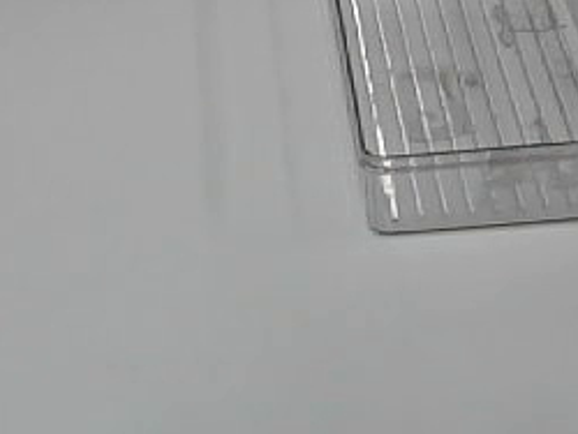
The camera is 353 mm above the table.
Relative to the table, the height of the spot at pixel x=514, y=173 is 28 mm.
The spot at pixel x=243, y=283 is 0 mm above the table.
